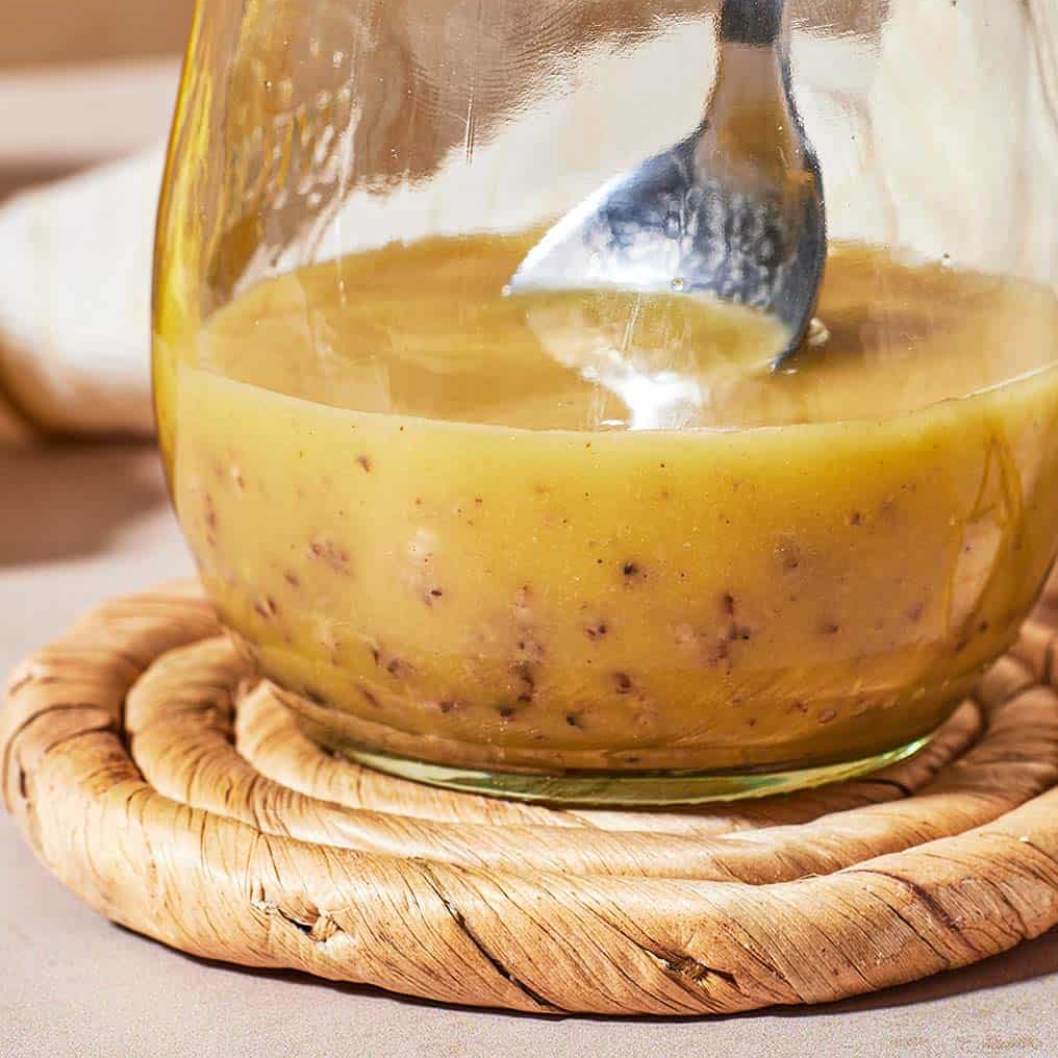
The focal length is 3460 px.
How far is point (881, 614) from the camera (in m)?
0.264
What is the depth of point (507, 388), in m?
0.260
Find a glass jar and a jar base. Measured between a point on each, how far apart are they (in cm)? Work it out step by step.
Glass jar: at (548, 67), depth ~ 26.3 cm
Jar base: at (628, 781), depth ~ 27.1 cm
Gap across the image ~ 5.6 cm
Depth gap = 27.1 - 26.3 = 0.8 cm
Straight-line distance = sqrt(gap across the image**2 + depth gap**2) = sqrt(5.6**2 + 0.8**2) = 5.7 cm
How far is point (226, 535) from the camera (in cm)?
27.3
